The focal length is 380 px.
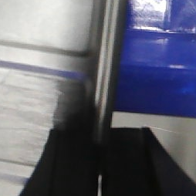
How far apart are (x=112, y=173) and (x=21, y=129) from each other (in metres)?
0.040

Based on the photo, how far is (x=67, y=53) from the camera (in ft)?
0.377

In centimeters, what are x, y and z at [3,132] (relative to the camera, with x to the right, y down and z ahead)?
(-2.9, 1.1, 12.1)

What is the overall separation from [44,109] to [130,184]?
1.51 inches

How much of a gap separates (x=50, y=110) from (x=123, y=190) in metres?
0.038

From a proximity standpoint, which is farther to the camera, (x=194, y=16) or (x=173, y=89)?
(x=194, y=16)

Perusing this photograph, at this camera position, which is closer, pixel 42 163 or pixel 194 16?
pixel 42 163

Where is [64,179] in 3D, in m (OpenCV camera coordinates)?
(-0.008, 0.018, 0.088)

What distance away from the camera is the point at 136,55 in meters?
0.144

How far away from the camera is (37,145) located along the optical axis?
0.122 meters

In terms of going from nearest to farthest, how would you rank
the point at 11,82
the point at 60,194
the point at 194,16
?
the point at 60,194 → the point at 11,82 → the point at 194,16

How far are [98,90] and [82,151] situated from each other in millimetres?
21

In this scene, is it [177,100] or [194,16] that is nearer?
[177,100]

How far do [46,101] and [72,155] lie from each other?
0.93 inches

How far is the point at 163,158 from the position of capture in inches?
3.74

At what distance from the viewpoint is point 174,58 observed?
0.147m

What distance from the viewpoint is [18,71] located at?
4.43 inches

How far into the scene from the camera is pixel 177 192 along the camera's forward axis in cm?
8.0

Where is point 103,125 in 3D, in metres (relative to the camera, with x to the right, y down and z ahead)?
(0.002, 0.008, 0.110)

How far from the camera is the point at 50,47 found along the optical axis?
11.5 centimetres

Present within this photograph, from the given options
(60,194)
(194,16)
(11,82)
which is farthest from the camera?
(194,16)

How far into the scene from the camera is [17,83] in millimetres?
114

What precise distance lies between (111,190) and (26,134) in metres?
0.043
